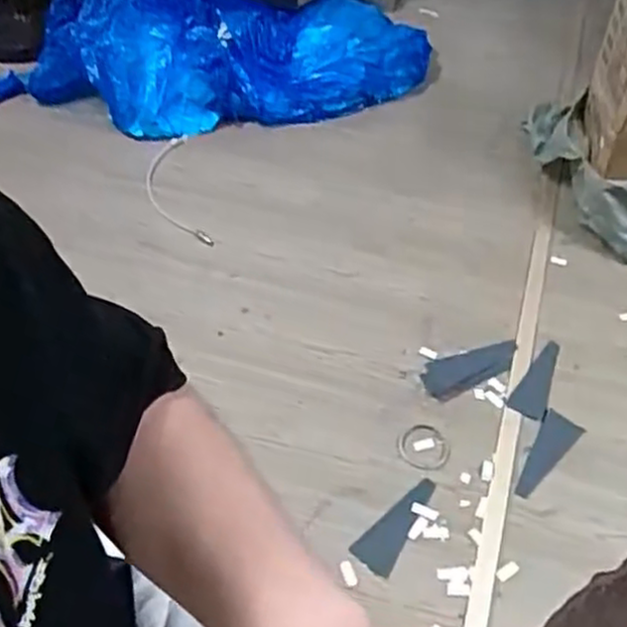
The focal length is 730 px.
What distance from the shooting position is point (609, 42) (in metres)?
1.439

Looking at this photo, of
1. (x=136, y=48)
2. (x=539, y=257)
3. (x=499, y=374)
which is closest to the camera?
(x=499, y=374)

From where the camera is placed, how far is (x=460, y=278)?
1.556 meters

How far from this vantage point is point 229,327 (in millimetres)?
1483

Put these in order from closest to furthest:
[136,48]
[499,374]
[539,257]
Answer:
[499,374] → [539,257] → [136,48]

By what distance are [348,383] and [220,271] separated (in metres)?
0.372

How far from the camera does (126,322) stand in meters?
0.532

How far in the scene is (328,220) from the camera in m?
1.638

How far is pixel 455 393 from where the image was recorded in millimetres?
1389

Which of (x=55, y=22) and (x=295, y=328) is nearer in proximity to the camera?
(x=295, y=328)

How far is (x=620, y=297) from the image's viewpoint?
1499mm

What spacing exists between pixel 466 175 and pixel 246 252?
0.584m

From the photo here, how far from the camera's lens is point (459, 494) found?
124.9cm

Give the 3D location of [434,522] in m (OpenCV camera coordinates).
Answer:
(0.199, 0.344, 1.233)

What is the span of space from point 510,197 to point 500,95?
29.2 cm

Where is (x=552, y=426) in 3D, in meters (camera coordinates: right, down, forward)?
(0.428, 0.201, 1.332)

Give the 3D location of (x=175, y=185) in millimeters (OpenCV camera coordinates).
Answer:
(-321, -298, 1689)

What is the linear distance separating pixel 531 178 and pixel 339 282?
20.73 inches

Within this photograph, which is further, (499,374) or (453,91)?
(453,91)

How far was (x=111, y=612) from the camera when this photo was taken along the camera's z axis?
1.589 feet

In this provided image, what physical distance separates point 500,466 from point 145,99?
118.9 cm

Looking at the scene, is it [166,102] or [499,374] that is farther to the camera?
[166,102]

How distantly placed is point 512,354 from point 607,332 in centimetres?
19.8
